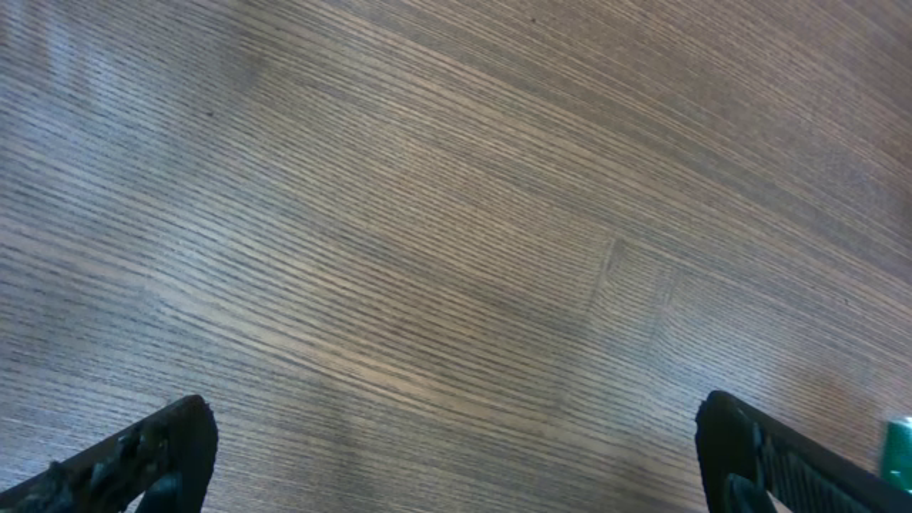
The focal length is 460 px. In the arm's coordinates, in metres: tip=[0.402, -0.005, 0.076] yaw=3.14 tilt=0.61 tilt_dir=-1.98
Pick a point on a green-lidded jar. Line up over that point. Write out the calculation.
Green-lidded jar: pixel (891, 458)
Spot straight below the gripper: (393, 364)
Error right in the image ≈ 0.269 m
Error up in the image ≈ -0.058 m
Image right, in the arm's axes = (cos(yaw), sin(yaw)) = (cos(3.14), sin(3.14)) = (-1.000, 0.002)
Image up, in the arm's axes = (-sin(yaw), cos(yaw)) = (-0.002, -1.000)
Move = error right × image right + error up × image up = 0.269 × (-1.000, 0.002) + (-0.058) × (-0.002, -1.000) = (-0.269, 0.059) m
Goal = tip + move = (0.402, -0.005) + (-0.269, 0.059) = (0.133, 0.054) m
Distance to move = √((-0.269)² + 0.059²) = 0.275 m
Lined up to begin with (within 0.02 m)? 0.275 ≥ 0.02, so no
